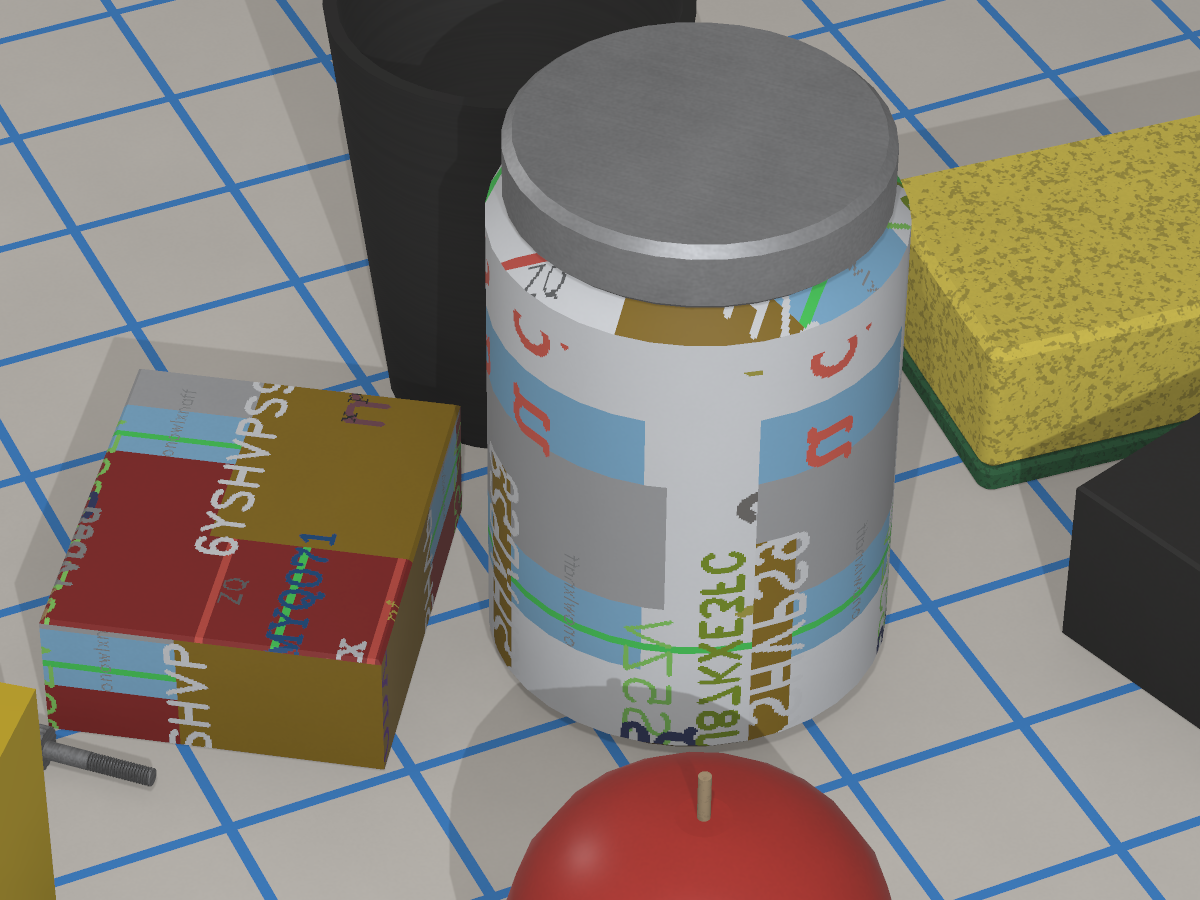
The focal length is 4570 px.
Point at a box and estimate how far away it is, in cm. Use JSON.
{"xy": [254, 569], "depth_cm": 93.2}
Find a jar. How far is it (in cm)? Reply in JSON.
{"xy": [693, 381], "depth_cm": 86.7}
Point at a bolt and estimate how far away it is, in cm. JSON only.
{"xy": [92, 760], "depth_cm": 92.4}
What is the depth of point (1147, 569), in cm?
93.1
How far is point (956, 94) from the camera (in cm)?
111.4
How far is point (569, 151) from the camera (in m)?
0.88
